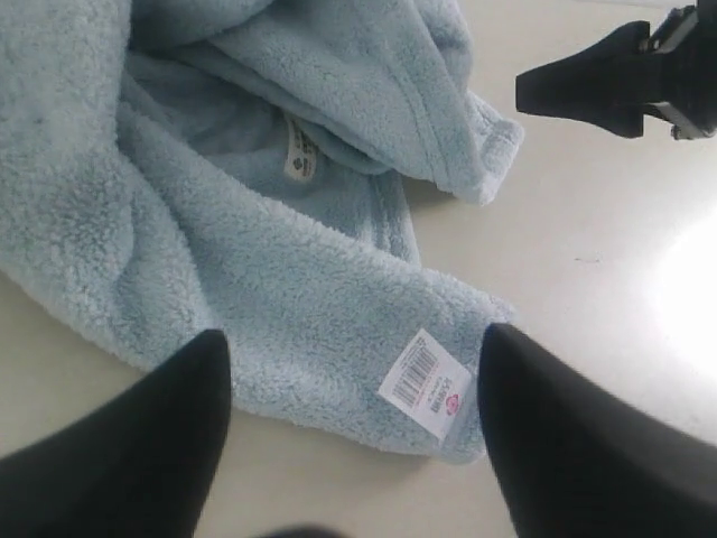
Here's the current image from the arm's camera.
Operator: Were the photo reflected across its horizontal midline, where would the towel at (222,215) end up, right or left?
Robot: left
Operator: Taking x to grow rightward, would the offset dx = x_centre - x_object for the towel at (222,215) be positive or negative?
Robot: positive
